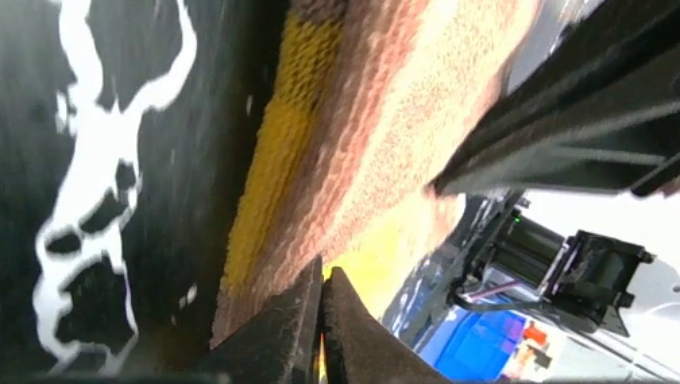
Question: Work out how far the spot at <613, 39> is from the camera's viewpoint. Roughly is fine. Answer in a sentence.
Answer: The spot at <613, 39> appears at a camera distance of 0.17m.

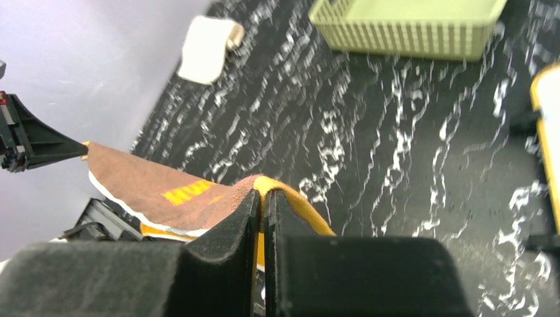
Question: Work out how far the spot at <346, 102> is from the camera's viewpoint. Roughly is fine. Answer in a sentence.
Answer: The spot at <346, 102> appears at a camera distance of 0.52m.

